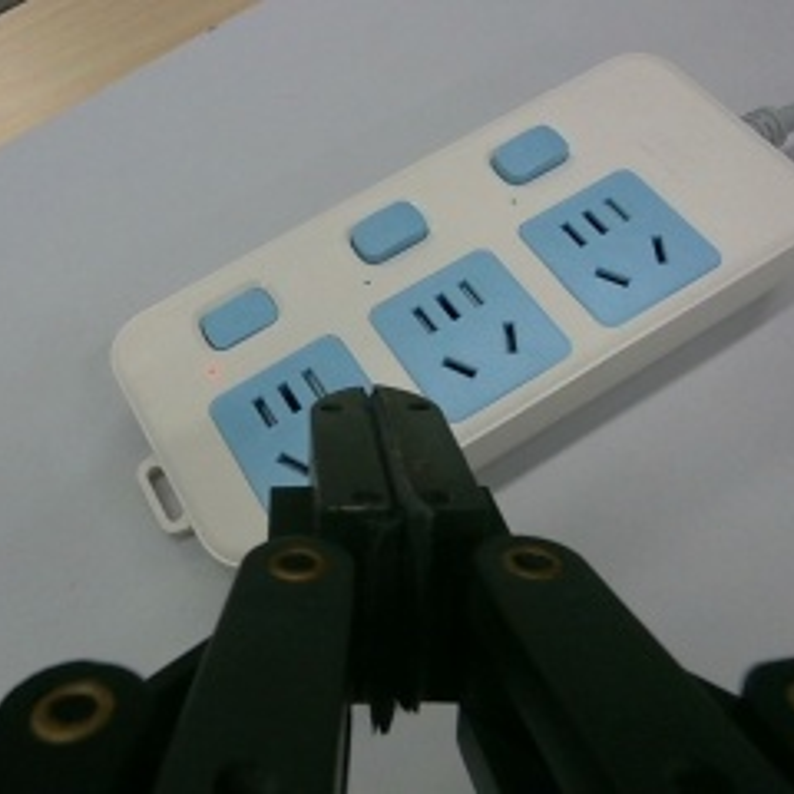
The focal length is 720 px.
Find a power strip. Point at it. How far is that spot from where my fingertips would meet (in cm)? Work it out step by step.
Where the fingertips would meet: at (372, 445), depth ≈ 11.4 cm
Power strip: at (471, 315), depth ≈ 16.3 cm
Ahead = object depth - fingertip depth = 16.3 - 11.4 = 4.9 cm
Right of the fingertips ≈ 2.7 cm
Down from the fingertips ≈ -2.6 cm
Straight-line distance = sqrt(ahead^2 + right^2 + down^2) = sqrt(4.9^2 + 2.7^2 + (-2.6)^2) = 6.2 cm
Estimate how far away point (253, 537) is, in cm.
14.9
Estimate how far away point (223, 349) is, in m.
0.167
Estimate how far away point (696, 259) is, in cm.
16.3
